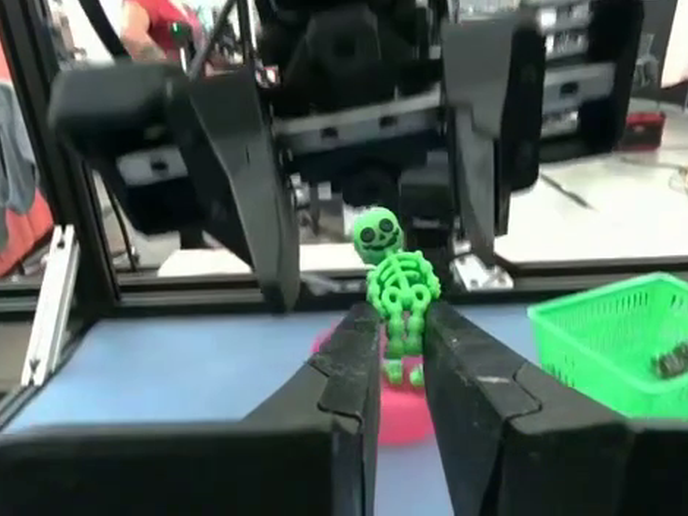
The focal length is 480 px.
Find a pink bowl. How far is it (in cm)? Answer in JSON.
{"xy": [404, 411], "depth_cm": 35.1}
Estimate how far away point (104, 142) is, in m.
0.158
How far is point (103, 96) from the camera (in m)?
0.149
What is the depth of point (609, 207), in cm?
315.6
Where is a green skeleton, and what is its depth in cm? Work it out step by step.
Location: (404, 288)
Endpoints: (383, 209), (419, 355)
Apparent size = sqrt((419 - 383)^2 + (355 - 209)^2) = 150 px
Physical size ≈ 3.4 cm
Distance from the camera = focal length * physical size / apparent size = 480 * 3.4 / 150 = 10.9 cm
